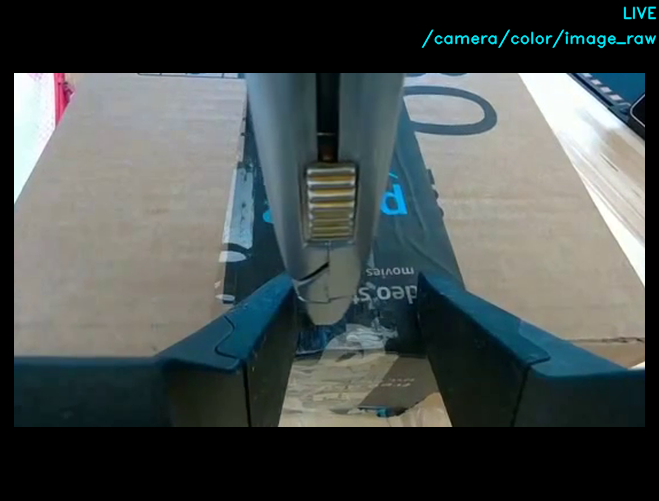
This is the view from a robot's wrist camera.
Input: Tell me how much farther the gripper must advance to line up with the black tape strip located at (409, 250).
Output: Roughly 0.013 m ahead of the tips.
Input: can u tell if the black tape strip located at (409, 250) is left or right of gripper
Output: Looks like right.
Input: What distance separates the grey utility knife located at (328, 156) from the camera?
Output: The camera is 0.063 m from the grey utility knife located at (328, 156).
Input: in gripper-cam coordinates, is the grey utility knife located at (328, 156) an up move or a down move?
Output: Up.
